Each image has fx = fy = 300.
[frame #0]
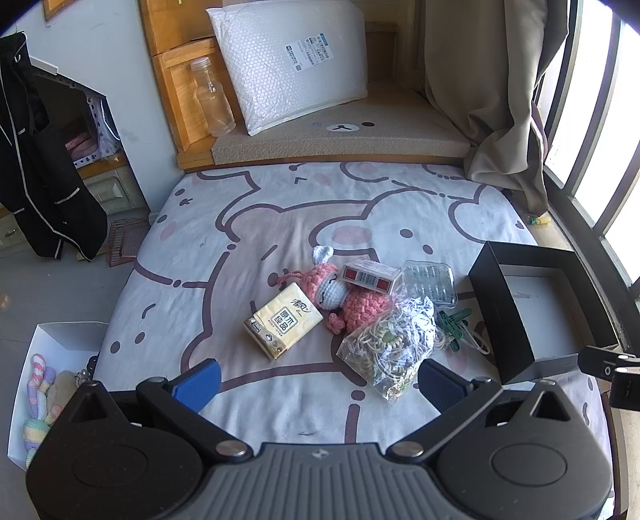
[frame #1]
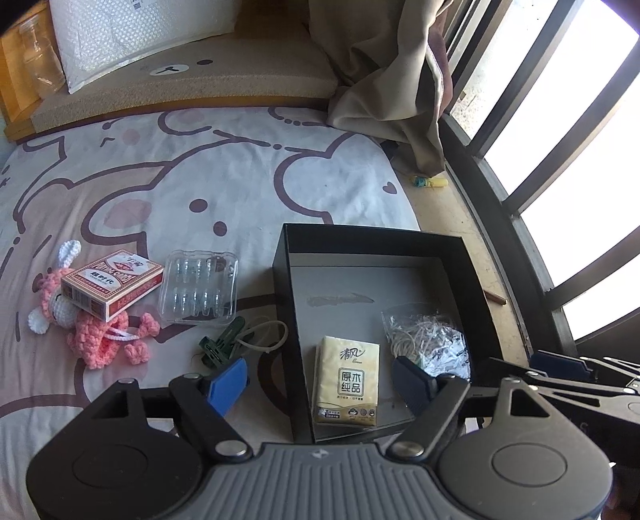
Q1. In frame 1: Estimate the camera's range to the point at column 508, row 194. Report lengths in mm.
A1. 383

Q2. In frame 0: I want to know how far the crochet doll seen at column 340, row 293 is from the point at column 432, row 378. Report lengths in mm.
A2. 224

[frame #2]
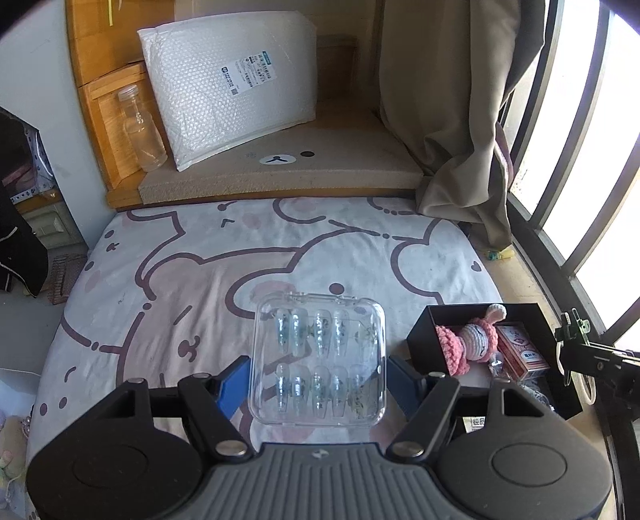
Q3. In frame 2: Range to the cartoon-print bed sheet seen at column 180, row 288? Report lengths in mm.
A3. 394

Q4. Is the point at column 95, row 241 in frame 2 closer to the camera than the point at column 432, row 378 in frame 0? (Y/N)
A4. N

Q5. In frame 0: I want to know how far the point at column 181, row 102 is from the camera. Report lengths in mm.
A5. 482

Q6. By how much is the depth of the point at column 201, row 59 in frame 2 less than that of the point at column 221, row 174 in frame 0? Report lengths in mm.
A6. 159

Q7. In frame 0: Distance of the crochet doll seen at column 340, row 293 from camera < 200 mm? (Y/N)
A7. N

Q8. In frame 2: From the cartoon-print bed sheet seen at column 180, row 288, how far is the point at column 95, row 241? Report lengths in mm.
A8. 390

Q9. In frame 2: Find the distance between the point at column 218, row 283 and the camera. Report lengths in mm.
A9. 404

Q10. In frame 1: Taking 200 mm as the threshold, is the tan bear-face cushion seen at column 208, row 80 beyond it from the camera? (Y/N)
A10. Y

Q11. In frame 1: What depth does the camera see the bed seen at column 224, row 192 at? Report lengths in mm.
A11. 325

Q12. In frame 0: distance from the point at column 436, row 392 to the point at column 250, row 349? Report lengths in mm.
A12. 259

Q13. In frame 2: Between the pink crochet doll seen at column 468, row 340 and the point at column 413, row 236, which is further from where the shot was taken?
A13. point at column 413, row 236

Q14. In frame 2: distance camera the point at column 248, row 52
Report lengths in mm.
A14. 461

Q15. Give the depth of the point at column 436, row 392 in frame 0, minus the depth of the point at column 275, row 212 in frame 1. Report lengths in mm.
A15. -214

